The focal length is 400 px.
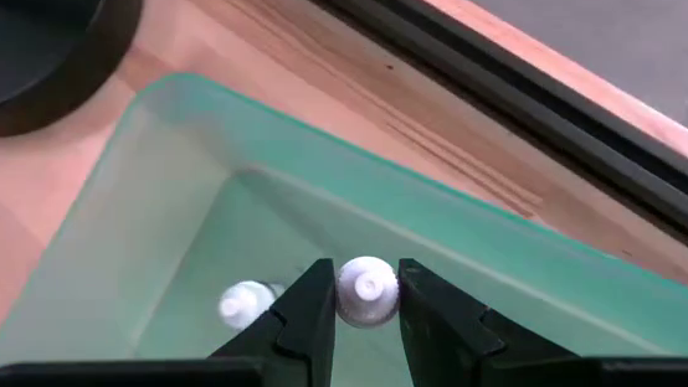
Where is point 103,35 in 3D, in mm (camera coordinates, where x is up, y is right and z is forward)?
(82, -124, 203)

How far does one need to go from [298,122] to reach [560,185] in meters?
0.12

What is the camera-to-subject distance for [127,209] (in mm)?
197

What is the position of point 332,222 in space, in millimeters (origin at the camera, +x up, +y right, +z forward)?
(-13, -6, 184)

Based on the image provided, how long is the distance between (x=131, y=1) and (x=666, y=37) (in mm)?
268

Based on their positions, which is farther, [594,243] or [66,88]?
[66,88]

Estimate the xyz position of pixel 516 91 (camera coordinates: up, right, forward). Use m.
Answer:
(0.043, 0.072, 0.174)

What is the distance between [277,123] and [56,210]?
0.12m

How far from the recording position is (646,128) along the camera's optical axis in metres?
0.17

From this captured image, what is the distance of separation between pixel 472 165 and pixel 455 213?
23 mm

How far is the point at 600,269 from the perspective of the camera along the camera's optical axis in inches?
6.60

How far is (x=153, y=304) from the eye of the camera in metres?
0.18

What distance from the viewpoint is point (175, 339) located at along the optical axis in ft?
0.58

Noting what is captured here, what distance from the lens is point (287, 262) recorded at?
0.18 m

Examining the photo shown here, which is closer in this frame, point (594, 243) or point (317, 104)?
point (594, 243)

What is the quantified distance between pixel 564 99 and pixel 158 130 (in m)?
0.19

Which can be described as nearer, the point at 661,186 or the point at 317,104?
the point at 661,186

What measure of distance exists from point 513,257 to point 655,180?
59 mm

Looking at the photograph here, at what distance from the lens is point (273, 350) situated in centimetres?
5.9

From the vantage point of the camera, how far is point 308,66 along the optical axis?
0.669ft

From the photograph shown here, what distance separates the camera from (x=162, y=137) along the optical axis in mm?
203

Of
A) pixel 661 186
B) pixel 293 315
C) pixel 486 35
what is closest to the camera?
pixel 293 315

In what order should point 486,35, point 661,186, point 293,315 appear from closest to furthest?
1. point 293,315
2. point 661,186
3. point 486,35
